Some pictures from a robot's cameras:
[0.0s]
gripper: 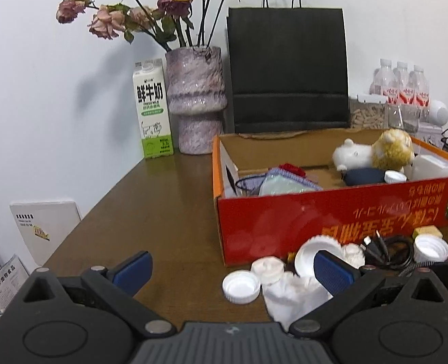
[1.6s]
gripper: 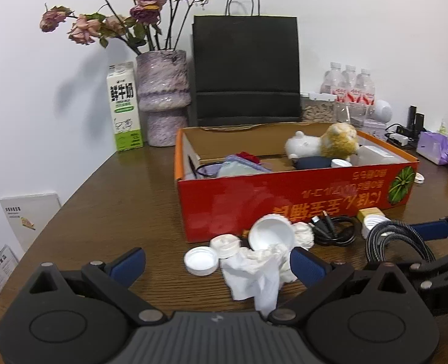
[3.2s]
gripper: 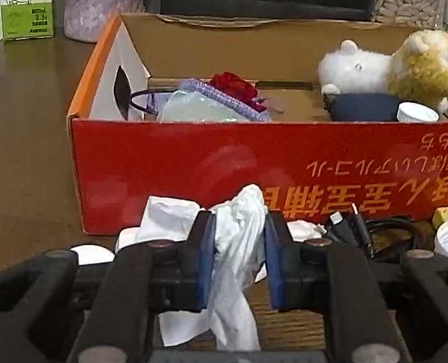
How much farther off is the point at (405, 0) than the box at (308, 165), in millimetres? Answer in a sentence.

With the box at (308, 165) set to zero depth, the point at (405, 0) sits at 303 millimeters.

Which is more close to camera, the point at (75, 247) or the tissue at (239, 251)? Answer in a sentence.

Of the point at (75, 247) and the tissue at (239, 251), the shallower in depth is the tissue at (239, 251).

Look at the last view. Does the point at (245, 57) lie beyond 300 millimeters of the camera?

Yep.

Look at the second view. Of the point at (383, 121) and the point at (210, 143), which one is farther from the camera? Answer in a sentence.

Between the point at (383, 121) and the point at (210, 143), the one that lies farther from the camera is the point at (383, 121).

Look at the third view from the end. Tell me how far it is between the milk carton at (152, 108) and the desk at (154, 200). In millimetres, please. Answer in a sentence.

The desk at (154, 200) lies at a distance from the milk carton at (152, 108) of about 278 millimeters.

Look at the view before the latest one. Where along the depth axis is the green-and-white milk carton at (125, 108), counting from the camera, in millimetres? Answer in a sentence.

The distance between the lens and the green-and-white milk carton at (125, 108) is 527 millimeters.

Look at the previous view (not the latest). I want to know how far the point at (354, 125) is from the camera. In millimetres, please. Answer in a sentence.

From where the picture was taken, the point at (354, 125) is about 553 millimeters away.

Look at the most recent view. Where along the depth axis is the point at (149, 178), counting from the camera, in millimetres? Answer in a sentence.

Relative to the camera, the point at (149, 178) sits at a depth of 234 millimeters.

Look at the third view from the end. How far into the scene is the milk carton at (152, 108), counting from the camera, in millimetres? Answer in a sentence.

The camera sees the milk carton at (152, 108) at a depth of 561 millimeters.

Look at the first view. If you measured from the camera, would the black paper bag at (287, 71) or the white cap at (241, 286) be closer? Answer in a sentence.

Checking the black paper bag at (287, 71) against the white cap at (241, 286), the one with less depth is the white cap.

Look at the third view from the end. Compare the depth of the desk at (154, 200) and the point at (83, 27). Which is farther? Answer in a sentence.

Of the desk at (154, 200) and the point at (83, 27), the one farther from the camera is the point at (83, 27).

